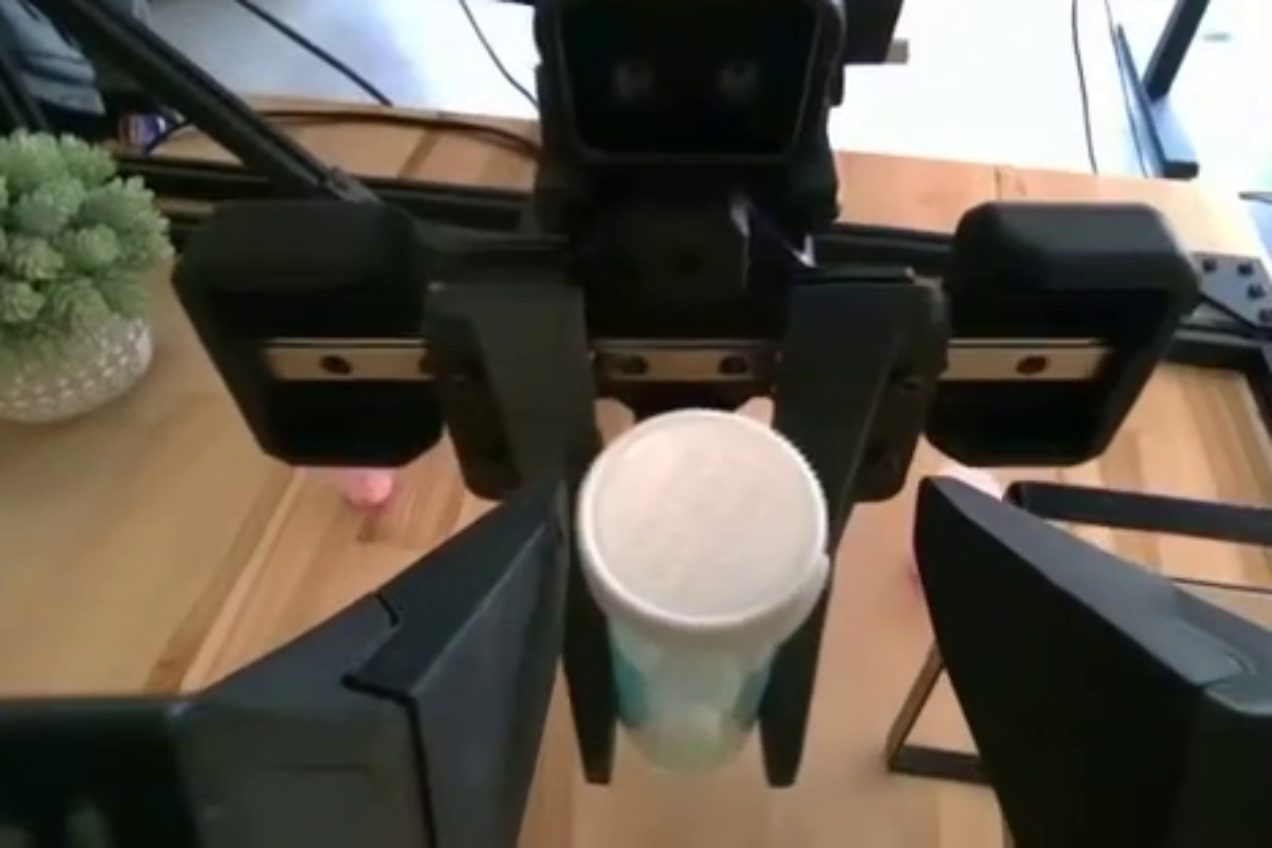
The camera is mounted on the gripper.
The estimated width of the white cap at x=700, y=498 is 2.6 centimeters.
